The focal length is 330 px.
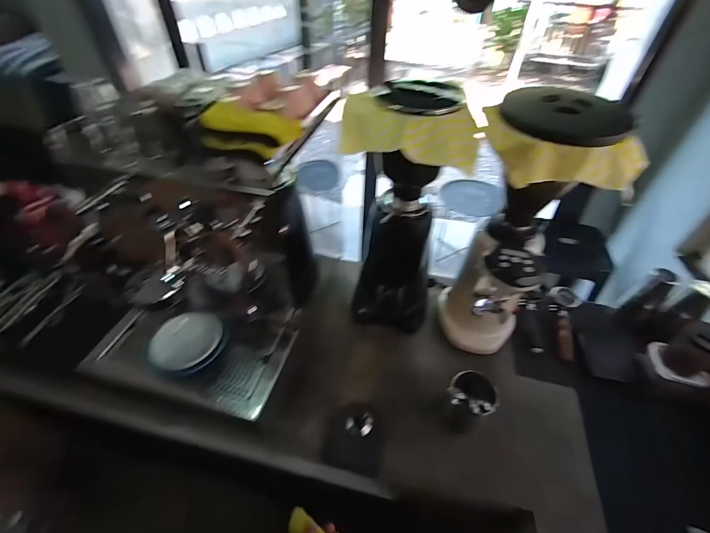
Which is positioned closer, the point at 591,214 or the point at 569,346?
the point at 569,346

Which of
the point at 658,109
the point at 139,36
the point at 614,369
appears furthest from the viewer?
the point at 139,36

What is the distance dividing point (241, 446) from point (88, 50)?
6.785 ft

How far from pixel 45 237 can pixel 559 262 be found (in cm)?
218.5

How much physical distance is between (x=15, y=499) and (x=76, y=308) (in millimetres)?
783

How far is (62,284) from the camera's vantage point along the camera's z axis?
1.027 metres

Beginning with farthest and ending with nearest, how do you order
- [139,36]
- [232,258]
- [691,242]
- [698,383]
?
[139,36]
[691,242]
[698,383]
[232,258]

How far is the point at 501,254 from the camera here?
26.29 inches

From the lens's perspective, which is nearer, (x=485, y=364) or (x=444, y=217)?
(x=485, y=364)

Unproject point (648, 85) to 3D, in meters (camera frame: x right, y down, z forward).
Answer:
(1.188, -0.731, 1.329)

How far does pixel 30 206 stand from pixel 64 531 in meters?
1.201

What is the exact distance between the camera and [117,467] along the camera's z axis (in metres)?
1.355

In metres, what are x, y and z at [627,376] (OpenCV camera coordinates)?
(0.768, 0.309, 0.925)

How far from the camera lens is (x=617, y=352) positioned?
96.4 cm

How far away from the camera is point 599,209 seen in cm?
147.7

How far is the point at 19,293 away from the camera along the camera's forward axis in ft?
3.320

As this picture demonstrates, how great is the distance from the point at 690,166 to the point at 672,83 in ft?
1.124

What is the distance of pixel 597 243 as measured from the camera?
60.78 inches

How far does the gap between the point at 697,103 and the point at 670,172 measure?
0.803 feet

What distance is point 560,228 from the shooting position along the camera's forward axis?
5.175 feet

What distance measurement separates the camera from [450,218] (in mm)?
2371

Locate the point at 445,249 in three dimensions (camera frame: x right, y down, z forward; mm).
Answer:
(636, -120, 2321)
